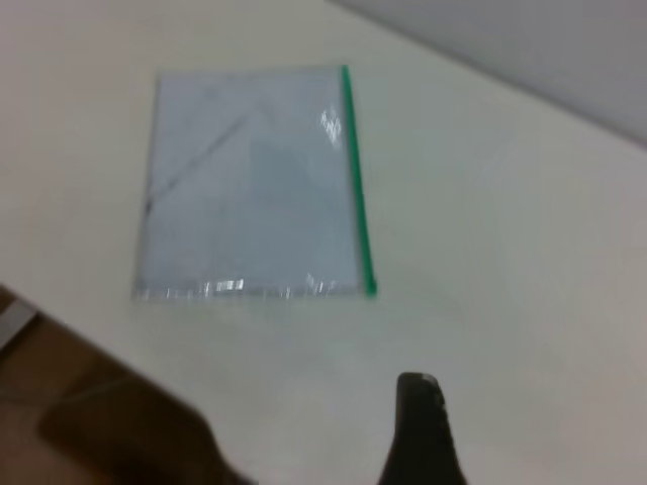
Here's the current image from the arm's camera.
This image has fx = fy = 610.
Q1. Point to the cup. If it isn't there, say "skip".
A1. skip

